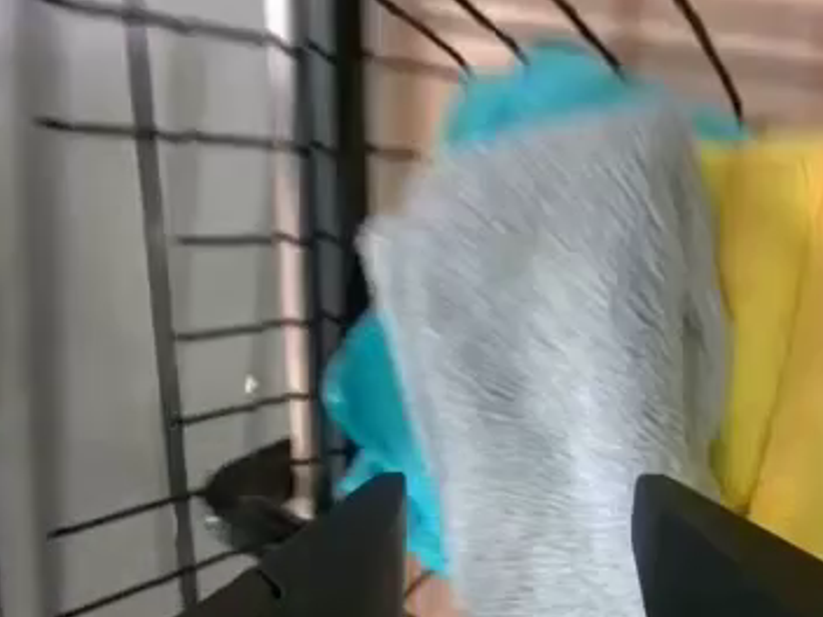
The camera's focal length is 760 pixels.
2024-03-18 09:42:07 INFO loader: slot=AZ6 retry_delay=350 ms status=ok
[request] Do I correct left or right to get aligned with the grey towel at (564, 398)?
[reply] Easy: right.
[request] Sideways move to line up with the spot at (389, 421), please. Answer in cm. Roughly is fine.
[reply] 3 cm to the left, more or less.
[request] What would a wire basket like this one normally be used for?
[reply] Holding or storing things
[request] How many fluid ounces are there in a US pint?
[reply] 16 fluid ounces
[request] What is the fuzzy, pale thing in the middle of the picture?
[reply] It looks like a grey cloth or towel with a fluffy surface.
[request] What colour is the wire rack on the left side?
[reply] The wire rack is black.
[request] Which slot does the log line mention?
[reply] AZ6
